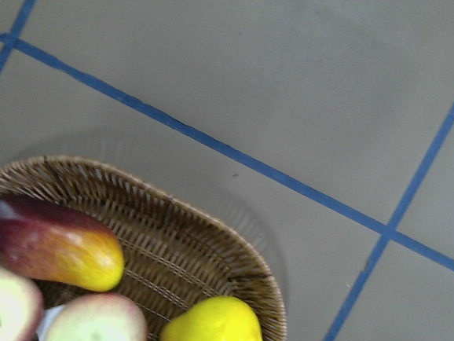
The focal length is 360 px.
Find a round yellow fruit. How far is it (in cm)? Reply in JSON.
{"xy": [214, 340], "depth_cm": 26.6}
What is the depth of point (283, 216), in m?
0.35
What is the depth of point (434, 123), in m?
0.34
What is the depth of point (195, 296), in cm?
32.7
